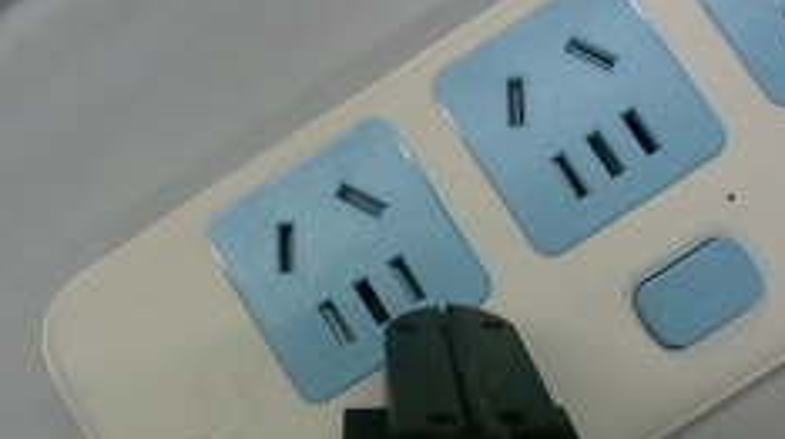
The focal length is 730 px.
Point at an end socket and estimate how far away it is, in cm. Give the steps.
Position in the image: (347, 253)
Opposite edges: (255, 318), (439, 201)
Apparent span = sqrt((439 - 255)^2 + (318 - 201)^2) = 218 px
Real span: about 3.4 cm
Depth = focal length * real span / apparent span = 730 * 3.4 / 218 = 11.4 cm
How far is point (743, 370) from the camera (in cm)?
10.8
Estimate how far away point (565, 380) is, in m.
0.110
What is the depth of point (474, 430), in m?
0.077
